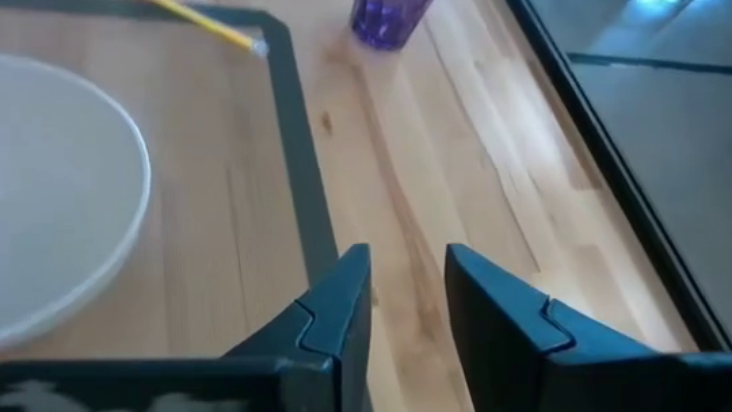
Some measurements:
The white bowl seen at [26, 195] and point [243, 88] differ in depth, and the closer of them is the white bowl seen at [26, 195].
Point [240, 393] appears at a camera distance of 3.5 centimeters.
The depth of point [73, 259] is 26.1 centimeters.
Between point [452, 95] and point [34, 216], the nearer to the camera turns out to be point [34, 216].
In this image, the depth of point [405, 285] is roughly 31.8 centimeters.
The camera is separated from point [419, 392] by 28.6 centimeters.
